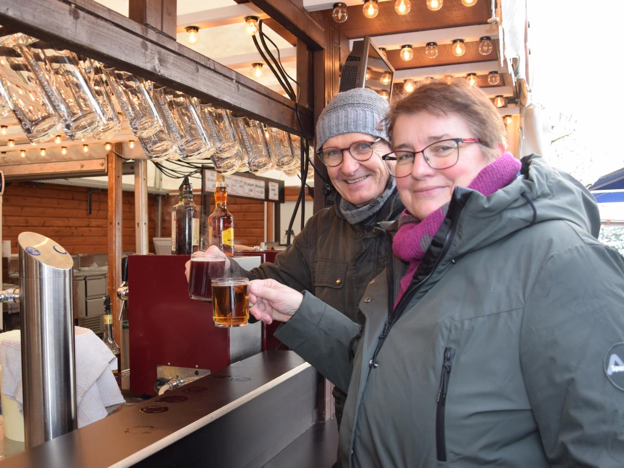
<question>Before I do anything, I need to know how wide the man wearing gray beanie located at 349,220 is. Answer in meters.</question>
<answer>0.40 metres</answer>
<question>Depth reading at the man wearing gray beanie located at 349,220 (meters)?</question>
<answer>1.73 metres</answer>
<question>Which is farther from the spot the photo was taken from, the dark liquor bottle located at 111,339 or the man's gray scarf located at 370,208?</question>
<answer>the dark liquor bottle</answer>
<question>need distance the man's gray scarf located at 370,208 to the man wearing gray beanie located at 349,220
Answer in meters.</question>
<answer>0.06 metres</answer>
